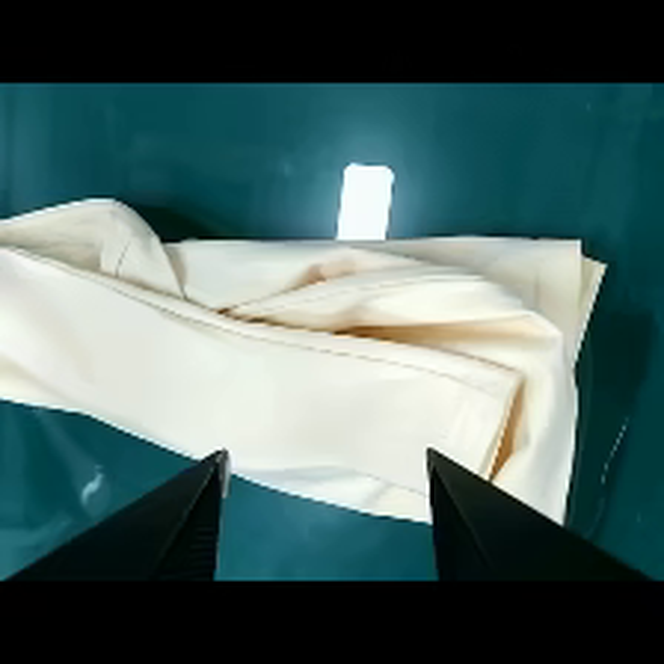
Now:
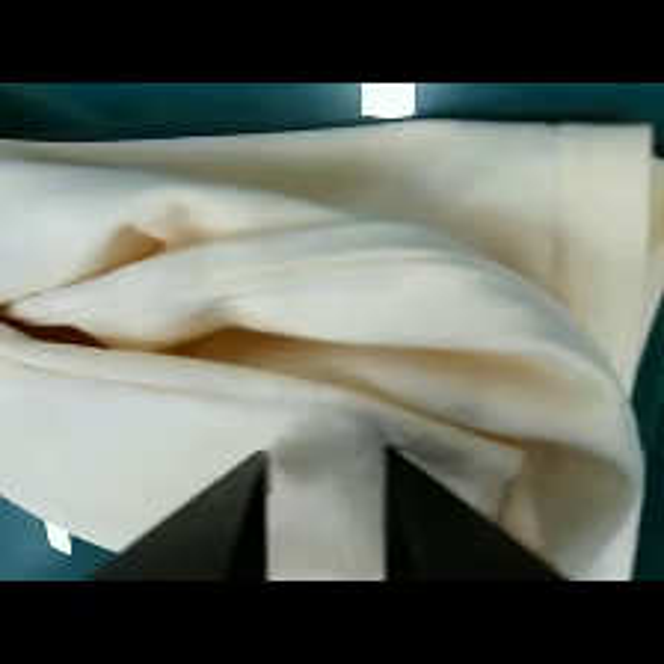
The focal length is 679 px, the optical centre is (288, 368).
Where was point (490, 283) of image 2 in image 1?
[503, 296]
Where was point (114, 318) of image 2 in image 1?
[300, 305]
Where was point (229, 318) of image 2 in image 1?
[367, 309]
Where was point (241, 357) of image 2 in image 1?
[368, 331]
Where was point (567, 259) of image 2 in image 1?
[539, 295]
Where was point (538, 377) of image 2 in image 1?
[526, 346]
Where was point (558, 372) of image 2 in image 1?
[536, 343]
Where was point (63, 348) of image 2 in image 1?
[265, 322]
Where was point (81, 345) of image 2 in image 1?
[276, 321]
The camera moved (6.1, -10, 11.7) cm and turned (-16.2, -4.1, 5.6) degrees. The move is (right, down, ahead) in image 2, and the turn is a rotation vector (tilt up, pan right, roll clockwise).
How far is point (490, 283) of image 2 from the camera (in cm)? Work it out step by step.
Match in image 1: (503, 296)
Lens distortion: small
Corrected for the turn = (503, 296) rotated by (16.2, 4.1, -5.6) degrees = (559, 59)
Parallax in y = 59 - 283 = -224 px
Pixels from centre = 59 - 368 = -309 px
Depth = (focal length * move down - pixels from centre * move ahead) / parallax = (679 * (-10) - (-309) * 11.7) / (-224) = (-6790 - (-3615.3)) / (-224) = -3174.7 / (-224) = 14.2 cm
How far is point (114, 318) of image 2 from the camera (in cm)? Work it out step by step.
Match in image 1: (300, 305)
Lens distortion: small
Corrected for the turn = (300, 305) rotated by (16.2, 4.1, -5.6) degrees = (335, 97)
Parallax in x = 335 - 114 = 221 px
Pixels from centre = 335 - 288 = 47 px
Depth = (focal length * move right - pixels from centre * move ahead) / parallax = (679 * 6.1 - 47 * 11.7) / 221 = (4141.9 - 549.9) / 221 = 3592 / 221 = 16.3 cm
